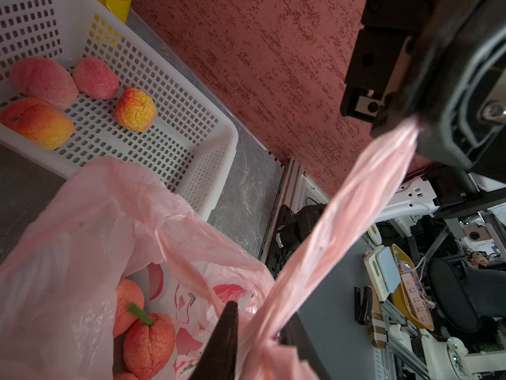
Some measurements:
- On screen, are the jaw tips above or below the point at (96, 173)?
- below
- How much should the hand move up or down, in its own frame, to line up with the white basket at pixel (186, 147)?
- down: 4.9 centimeters
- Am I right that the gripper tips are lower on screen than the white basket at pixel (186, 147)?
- yes
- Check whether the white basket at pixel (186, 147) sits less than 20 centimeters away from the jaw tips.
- no
